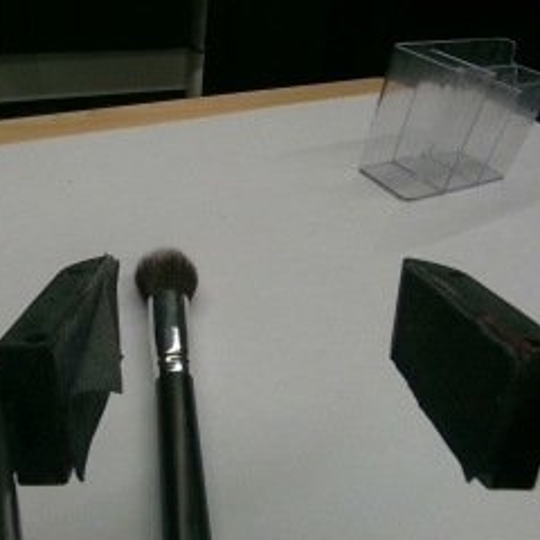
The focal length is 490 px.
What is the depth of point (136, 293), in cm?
26.8
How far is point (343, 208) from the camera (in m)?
0.36
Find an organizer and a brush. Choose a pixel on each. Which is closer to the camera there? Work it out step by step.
Organizer: at (457, 111), depth ~ 34.0 cm
Brush: at (174, 361), depth ~ 21.4 cm
Compare the depths: 21.4 < 34.0
Closer: brush
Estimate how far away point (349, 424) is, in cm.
21.5
